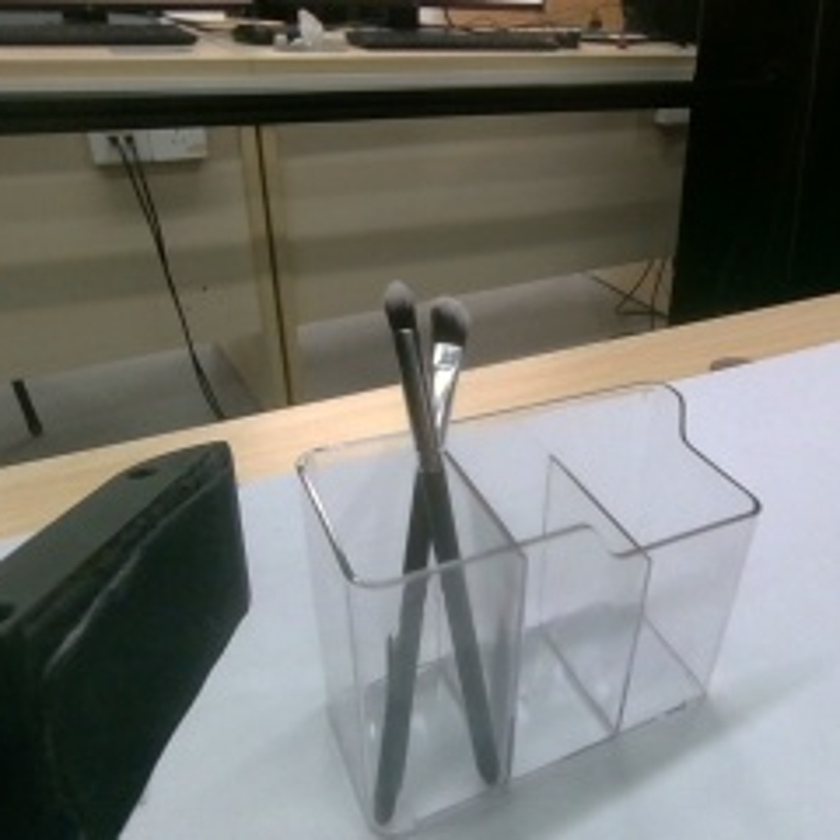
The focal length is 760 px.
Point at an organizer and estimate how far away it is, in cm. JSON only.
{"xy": [544, 638], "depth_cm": 21.1}
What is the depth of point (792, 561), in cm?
34.2
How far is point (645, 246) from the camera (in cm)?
198.0
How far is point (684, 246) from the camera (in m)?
1.49
